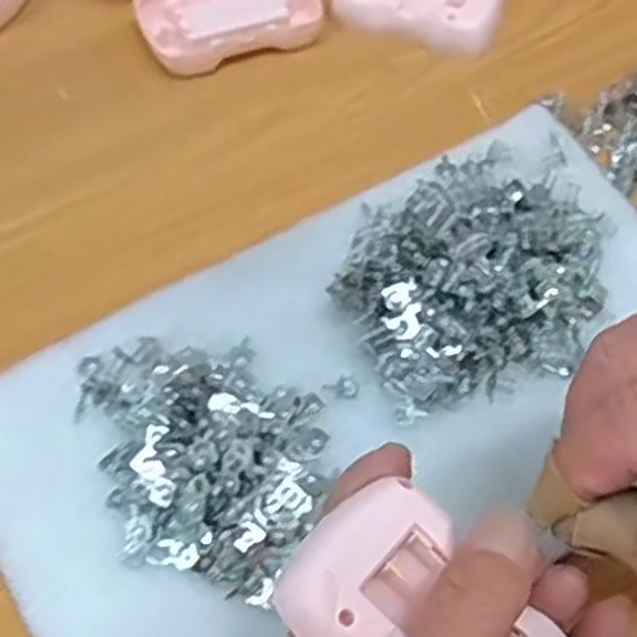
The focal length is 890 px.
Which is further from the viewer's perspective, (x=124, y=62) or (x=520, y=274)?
(x=124, y=62)

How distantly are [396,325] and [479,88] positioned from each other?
177 millimetres

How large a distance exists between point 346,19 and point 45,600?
330 millimetres

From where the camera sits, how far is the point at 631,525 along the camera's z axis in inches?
8.75

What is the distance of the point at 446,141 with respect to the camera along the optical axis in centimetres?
46.5

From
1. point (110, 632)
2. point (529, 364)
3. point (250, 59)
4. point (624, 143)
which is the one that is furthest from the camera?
point (250, 59)

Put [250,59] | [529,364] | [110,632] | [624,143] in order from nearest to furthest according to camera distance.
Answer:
1. [110,632]
2. [529,364]
3. [624,143]
4. [250,59]

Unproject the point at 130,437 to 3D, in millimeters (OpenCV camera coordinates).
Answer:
(-70, 46, 352)

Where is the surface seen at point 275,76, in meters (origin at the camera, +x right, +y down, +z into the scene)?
(-0.020, -0.122, 0.483)

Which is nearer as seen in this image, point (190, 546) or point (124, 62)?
point (190, 546)

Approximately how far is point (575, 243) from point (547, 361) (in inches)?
2.48

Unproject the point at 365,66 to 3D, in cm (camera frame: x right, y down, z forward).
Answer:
(2.6, -12.9, 48.2)

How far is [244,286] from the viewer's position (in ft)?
1.301

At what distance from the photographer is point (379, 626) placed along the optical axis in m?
0.228

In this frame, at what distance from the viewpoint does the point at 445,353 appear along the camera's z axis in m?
0.349

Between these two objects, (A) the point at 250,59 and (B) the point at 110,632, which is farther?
(A) the point at 250,59

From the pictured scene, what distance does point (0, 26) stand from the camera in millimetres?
513

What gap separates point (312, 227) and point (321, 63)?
0.119 m

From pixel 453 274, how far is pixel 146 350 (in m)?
0.127

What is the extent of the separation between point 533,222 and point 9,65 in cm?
28.3

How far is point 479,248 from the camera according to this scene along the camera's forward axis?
0.370 meters

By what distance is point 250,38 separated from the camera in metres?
0.488

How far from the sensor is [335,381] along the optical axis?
1.194ft
